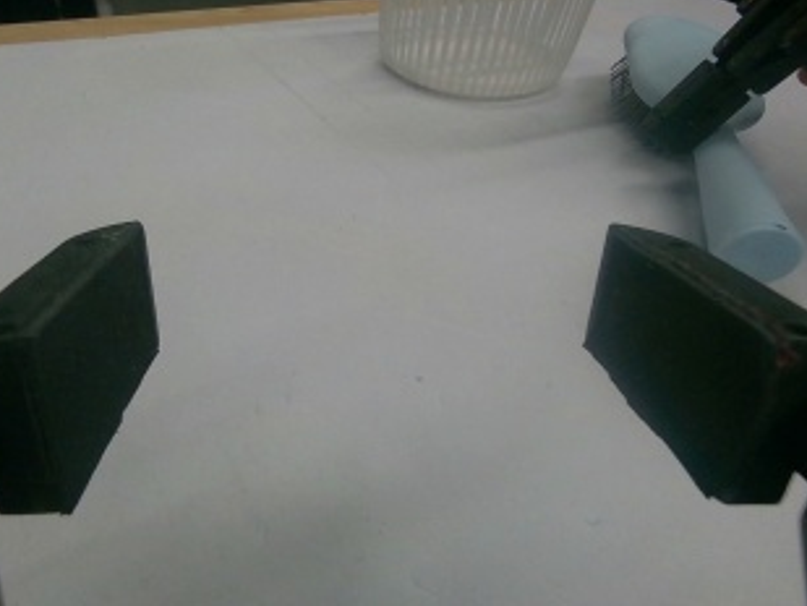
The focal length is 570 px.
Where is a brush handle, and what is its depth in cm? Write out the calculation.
Position in the image: (753, 239)
Endpoints: (706, 230), (768, 191)
Apparent size = √((768 − 706)² + (230 − 191)²) = 73 px
Actual size ≈ 2.8 cm
Distance = focal length × actual size / apparent size = 570 × 2.8 / 73 = 21.9 cm
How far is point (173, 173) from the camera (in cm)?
25.5
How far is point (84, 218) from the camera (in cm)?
22.4
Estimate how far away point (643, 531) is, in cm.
15.0
